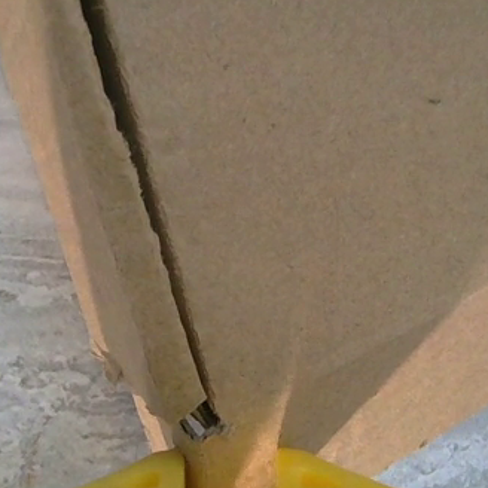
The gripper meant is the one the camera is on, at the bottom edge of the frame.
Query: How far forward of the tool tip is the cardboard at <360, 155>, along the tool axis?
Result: 0.7 inches
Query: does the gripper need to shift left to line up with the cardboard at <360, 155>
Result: no
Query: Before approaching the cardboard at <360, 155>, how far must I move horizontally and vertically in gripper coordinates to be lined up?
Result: 0.8 inches to the right, 1.9 inches up
